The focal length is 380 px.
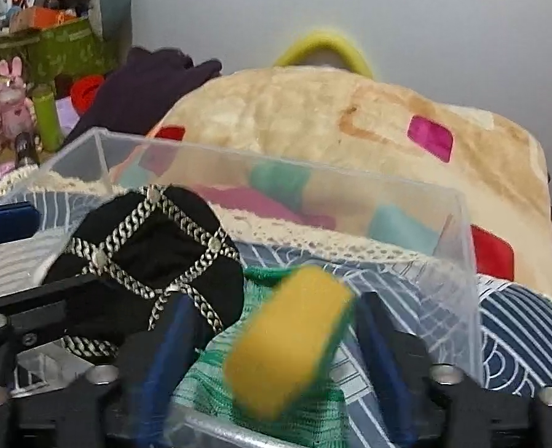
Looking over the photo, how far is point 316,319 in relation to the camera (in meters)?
0.141

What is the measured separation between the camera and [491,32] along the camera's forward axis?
1069 millimetres

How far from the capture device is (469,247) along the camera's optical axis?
0.531 feet

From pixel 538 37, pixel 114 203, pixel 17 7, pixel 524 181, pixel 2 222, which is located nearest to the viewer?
pixel 2 222

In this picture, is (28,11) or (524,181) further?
(28,11)

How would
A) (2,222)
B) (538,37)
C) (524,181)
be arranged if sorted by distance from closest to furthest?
(2,222), (524,181), (538,37)

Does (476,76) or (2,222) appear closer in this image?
(2,222)

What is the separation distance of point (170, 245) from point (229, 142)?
0.402m

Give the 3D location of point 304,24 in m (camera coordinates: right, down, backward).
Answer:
(0.110, -0.752, -1.297)

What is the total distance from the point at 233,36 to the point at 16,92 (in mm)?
902

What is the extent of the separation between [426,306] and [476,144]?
1.683 feet

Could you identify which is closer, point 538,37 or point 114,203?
point 114,203

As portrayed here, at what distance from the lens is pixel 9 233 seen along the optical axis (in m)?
0.151

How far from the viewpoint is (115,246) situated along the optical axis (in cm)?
18.0

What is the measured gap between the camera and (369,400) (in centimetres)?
17.6

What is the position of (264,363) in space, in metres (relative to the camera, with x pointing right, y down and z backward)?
(-0.004, 0.051, -0.132)

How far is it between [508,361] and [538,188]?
0.545 m

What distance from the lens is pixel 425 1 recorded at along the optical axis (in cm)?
109.2

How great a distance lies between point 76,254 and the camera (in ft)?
0.557

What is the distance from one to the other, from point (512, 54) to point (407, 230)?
130.8 cm

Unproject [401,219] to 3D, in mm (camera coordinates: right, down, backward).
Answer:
(77, -2, -225)

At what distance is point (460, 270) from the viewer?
0.527 ft

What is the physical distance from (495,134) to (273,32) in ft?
3.371
